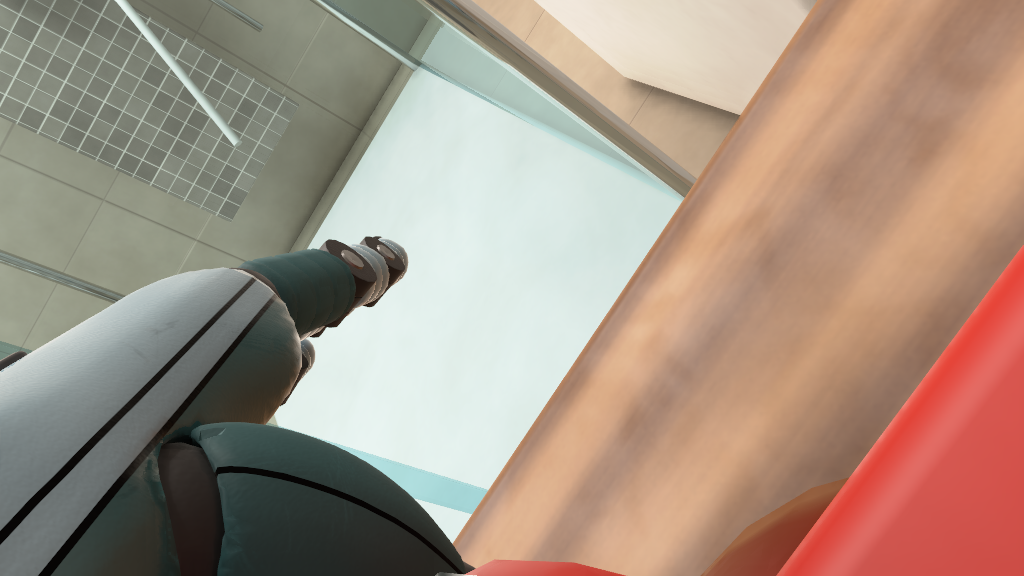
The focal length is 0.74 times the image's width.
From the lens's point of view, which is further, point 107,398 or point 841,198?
point 841,198

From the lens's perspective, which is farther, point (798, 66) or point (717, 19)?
point (717, 19)

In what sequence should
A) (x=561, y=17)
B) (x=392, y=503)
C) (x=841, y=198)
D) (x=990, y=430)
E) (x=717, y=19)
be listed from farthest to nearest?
1. (x=561, y=17)
2. (x=717, y=19)
3. (x=841, y=198)
4. (x=392, y=503)
5. (x=990, y=430)

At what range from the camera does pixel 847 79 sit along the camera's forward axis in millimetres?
221

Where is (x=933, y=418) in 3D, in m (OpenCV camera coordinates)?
(0.025, 0.008, 0.045)

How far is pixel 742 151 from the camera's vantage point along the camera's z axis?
0.788 ft

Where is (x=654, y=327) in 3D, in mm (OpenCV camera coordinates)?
(45, 12, 239)

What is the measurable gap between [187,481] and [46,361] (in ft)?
0.070

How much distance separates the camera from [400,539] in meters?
0.085

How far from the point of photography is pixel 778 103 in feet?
0.777

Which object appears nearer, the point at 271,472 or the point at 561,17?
the point at 271,472

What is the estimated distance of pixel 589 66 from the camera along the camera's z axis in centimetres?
176.3

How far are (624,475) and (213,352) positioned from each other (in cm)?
15.7

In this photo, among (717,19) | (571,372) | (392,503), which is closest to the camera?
(392,503)

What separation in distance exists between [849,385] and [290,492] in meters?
0.150

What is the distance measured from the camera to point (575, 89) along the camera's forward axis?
0.892m

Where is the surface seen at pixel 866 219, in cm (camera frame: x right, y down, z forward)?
(9.2, -1.8, 19.9)

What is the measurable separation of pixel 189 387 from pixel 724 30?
98.1 centimetres

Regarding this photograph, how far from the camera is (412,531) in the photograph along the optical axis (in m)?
0.087

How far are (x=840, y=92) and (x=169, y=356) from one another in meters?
0.200

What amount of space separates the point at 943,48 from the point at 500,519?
192 millimetres

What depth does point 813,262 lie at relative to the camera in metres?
0.206

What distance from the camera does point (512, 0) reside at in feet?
7.187
